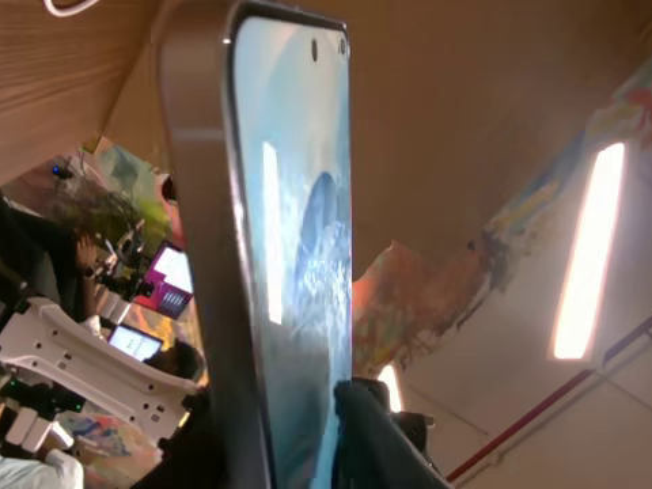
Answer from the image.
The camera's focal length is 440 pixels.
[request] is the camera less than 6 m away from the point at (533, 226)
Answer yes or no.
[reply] Yes
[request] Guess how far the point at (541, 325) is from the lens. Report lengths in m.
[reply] 2.61 m
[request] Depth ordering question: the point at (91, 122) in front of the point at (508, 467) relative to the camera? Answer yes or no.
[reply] Yes
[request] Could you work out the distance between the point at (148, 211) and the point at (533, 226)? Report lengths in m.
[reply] 2.23 m
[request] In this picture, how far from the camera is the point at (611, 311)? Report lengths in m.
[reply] 2.44 m
